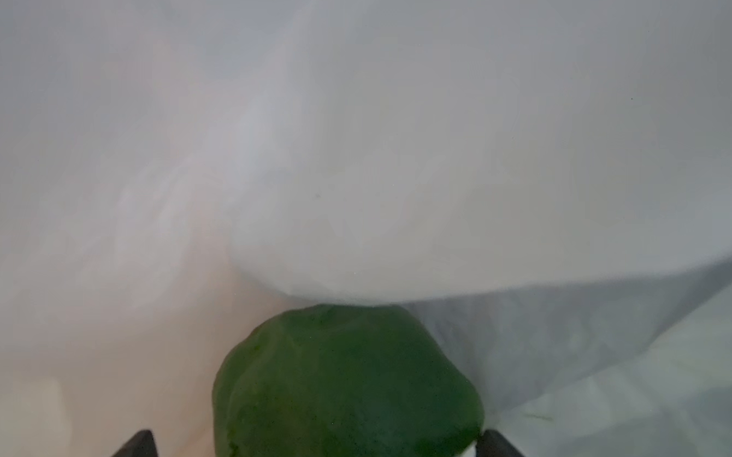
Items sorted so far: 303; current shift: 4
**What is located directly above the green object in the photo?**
A pale, whitish sheet-like material is directly above the green object.

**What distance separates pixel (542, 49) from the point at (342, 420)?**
118 millimeters

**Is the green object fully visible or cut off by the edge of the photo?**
Cut off by the edge

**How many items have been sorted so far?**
So far, 303 items have been sorted.

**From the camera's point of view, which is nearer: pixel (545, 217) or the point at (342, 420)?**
the point at (342, 420)

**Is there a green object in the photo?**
Yes, there is.

